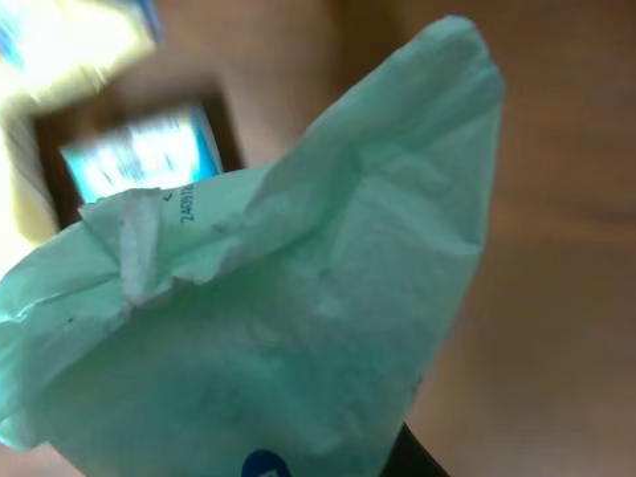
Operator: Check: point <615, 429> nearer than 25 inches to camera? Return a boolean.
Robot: True
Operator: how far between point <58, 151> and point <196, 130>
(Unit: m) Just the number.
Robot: 0.064
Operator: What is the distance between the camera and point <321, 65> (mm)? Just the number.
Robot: 175
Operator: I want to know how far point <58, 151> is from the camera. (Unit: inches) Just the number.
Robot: 7.1
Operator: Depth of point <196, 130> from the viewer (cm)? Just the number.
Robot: 17.8
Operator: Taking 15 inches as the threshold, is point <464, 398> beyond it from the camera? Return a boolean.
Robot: False
